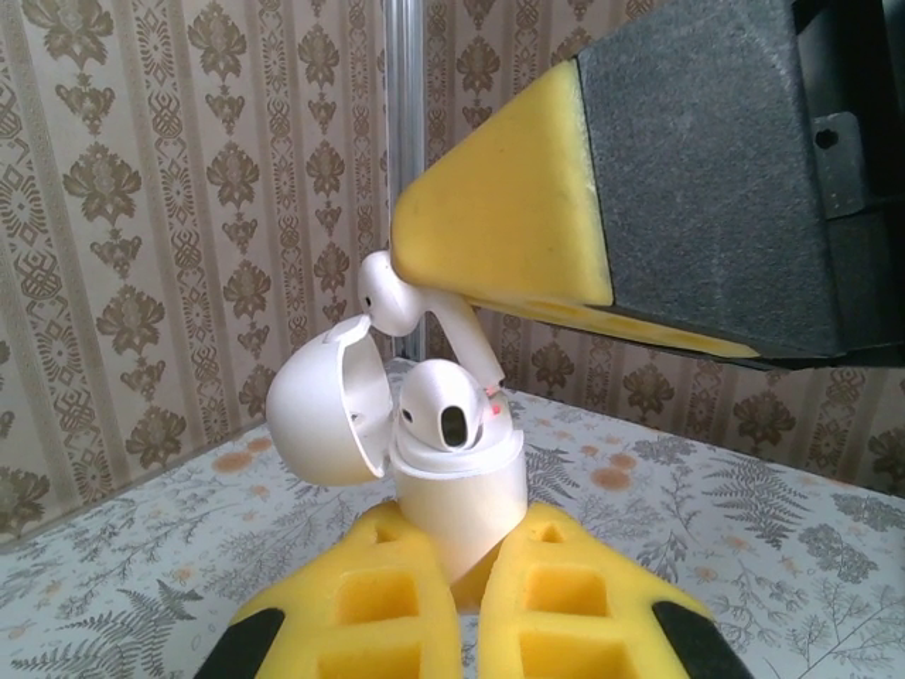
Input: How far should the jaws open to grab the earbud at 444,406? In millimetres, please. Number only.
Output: 14
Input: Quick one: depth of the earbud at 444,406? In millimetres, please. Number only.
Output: 86
